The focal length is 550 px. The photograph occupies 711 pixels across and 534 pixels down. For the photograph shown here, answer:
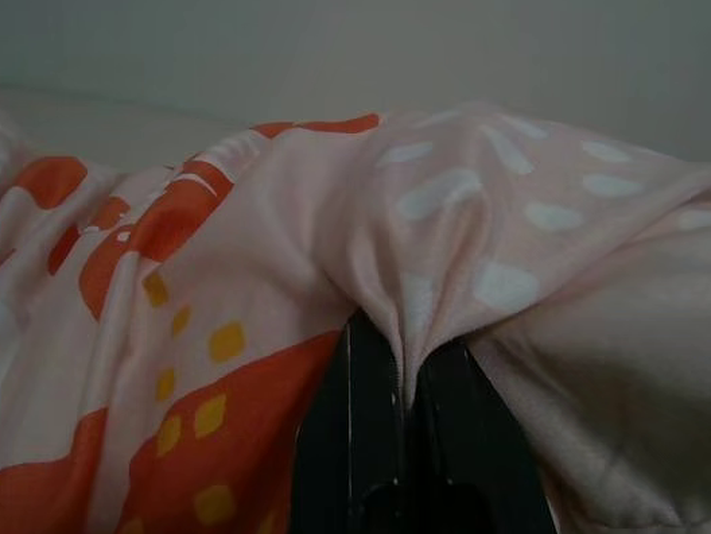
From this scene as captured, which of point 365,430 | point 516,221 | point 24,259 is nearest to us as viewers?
point 365,430

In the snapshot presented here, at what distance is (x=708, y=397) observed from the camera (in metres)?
0.078

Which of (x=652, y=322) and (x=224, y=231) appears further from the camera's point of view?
(x=224, y=231)

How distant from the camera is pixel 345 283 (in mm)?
100

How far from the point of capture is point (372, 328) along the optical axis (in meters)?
0.092

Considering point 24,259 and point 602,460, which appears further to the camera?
point 24,259

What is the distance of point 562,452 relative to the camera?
8.9 centimetres

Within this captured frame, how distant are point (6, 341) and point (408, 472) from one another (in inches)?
4.78

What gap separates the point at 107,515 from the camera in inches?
4.25

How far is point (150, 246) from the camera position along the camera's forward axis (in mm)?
146

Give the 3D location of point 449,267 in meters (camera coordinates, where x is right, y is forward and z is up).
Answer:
(0.016, 0.094, 0.000)

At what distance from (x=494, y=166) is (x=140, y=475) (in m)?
0.094

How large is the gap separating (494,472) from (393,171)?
6.6 cm

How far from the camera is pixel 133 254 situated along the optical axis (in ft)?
0.466

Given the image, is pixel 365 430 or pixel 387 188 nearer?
pixel 365 430

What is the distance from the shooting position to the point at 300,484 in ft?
0.221

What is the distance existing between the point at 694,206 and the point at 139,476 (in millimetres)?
126

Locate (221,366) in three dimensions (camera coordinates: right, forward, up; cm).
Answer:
(-2.7, 11.2, -2.0)

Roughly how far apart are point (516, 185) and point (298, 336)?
0.180ft

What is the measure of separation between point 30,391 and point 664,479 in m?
0.129

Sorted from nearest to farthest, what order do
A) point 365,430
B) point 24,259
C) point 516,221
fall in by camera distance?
point 365,430, point 516,221, point 24,259

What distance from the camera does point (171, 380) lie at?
0.385 feet

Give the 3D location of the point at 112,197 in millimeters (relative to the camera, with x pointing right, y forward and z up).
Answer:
(-84, 186, 24)
